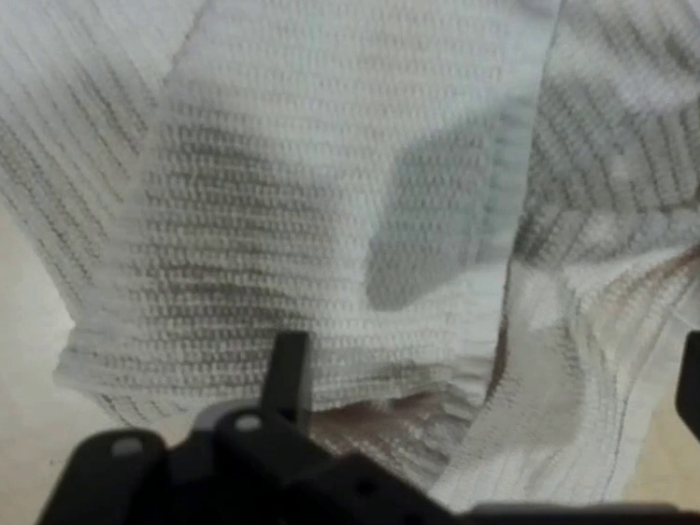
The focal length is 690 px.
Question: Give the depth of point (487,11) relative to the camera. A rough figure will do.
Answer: approx. 7 inches

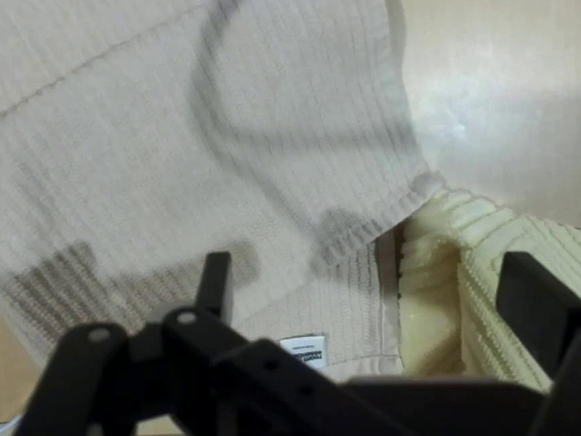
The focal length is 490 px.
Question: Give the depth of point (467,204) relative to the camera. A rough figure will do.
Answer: approx. 11 inches

